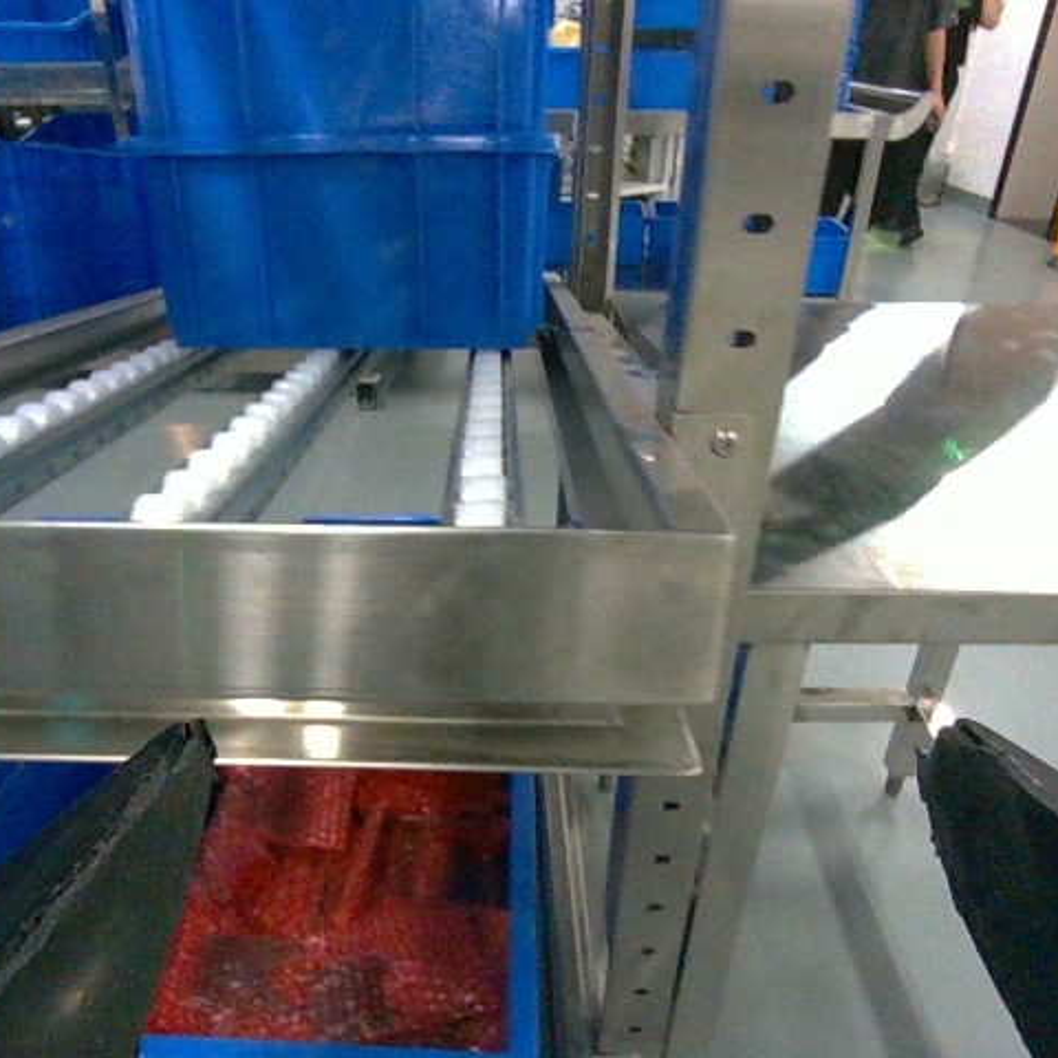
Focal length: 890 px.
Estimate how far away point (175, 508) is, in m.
0.393
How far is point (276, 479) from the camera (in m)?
0.524
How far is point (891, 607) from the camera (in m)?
0.497
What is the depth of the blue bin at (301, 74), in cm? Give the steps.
Actual size ≈ 31.0 cm
Edge pixels: (142, 74), (541, 74)
Apparent size = 541 - 142 = 399 px
Distance = focal length × actual size / apparent size = 890 × 31.0 / 399 = 69.1 cm
